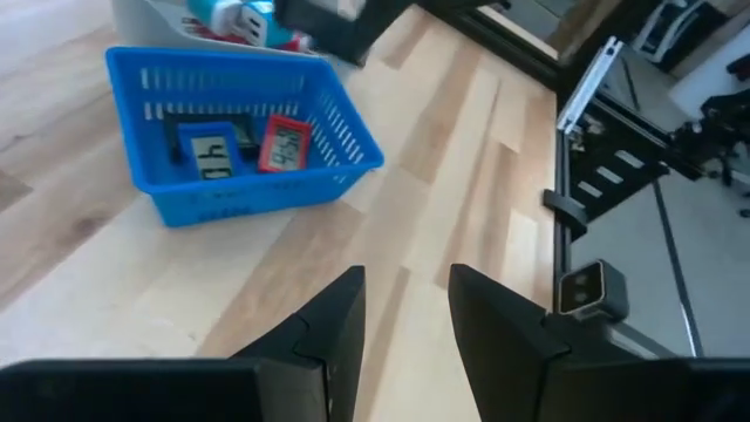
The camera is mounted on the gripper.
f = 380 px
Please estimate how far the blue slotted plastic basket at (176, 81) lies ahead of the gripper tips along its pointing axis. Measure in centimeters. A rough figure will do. 18cm
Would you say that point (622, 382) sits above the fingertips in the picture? no
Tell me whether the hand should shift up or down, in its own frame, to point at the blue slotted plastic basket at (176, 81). up
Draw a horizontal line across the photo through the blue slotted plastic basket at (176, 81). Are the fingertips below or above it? below
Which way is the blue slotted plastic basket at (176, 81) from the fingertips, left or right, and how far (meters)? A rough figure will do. 0.15m to the left
